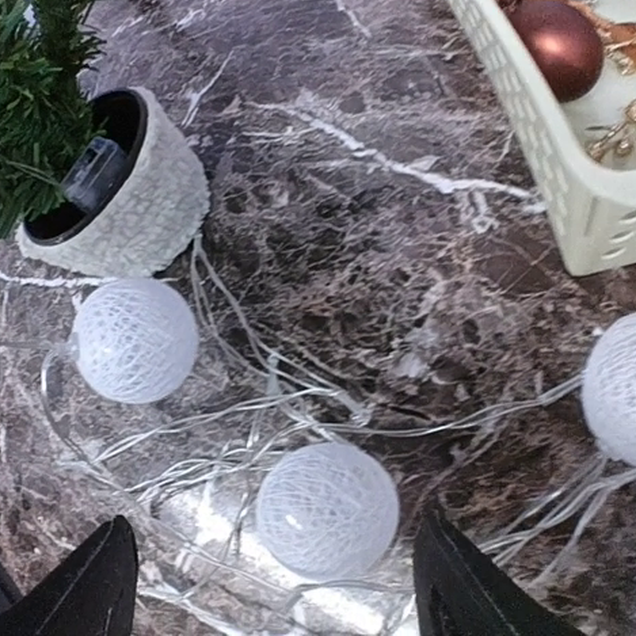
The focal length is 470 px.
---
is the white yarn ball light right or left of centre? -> left
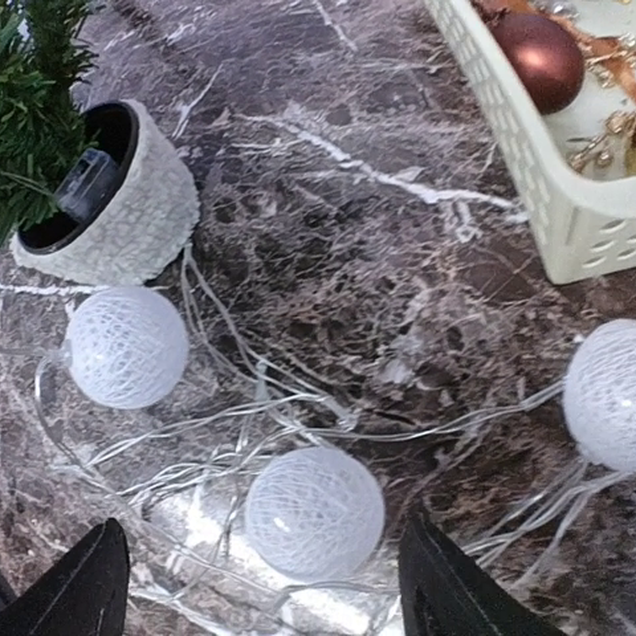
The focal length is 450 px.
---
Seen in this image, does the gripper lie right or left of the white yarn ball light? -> right
